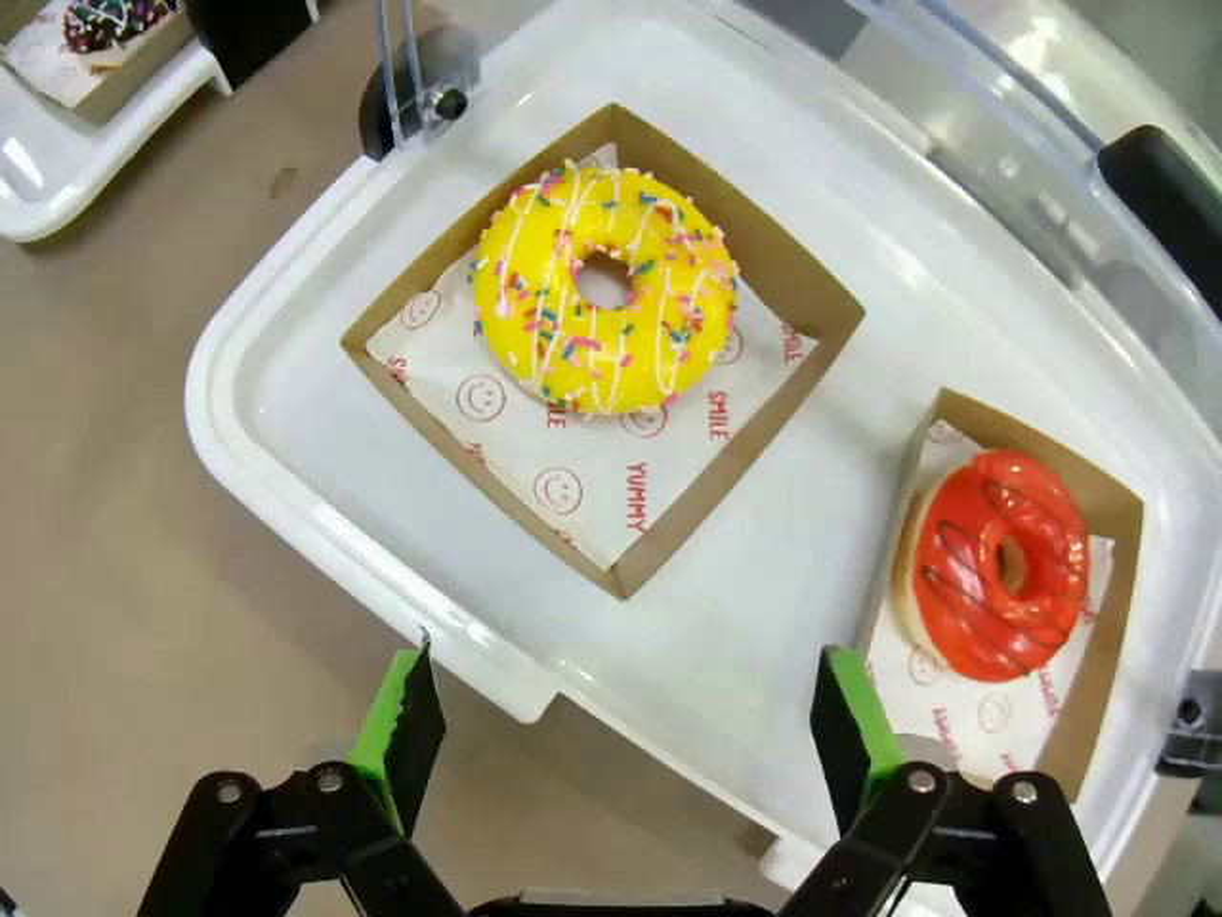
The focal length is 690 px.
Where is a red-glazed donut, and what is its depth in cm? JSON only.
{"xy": [995, 558], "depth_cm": 23.1}
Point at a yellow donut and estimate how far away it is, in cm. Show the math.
Pixel: (596, 362)
Opposite edges: (492, 219), (712, 362)
Span in the image = sqrt((712 - 492)^2 + (362 - 219)^2) = 262 px
True span ≈ 9.1 cm
Distance from the camera = focal length * true span / span in the image = 690 * 9.1 / 262 = 24.0 cm
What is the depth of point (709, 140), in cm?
28.1
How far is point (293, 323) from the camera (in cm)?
23.3
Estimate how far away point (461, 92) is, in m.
0.22
